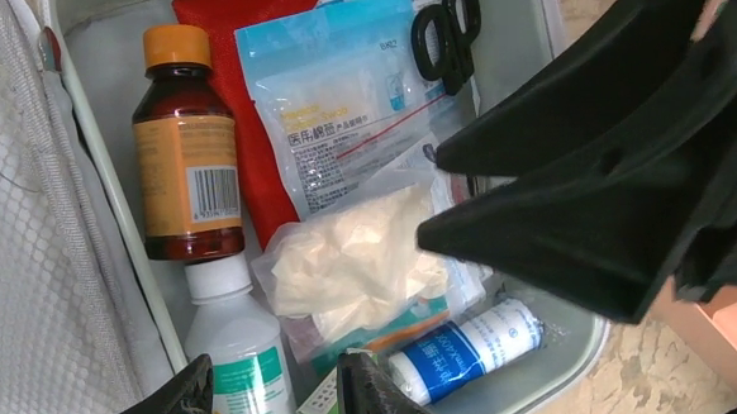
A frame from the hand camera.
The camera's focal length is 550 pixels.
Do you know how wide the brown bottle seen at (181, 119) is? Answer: 4.0 cm
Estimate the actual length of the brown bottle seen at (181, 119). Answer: 9.9 cm
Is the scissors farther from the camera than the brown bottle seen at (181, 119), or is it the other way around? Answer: The scissors
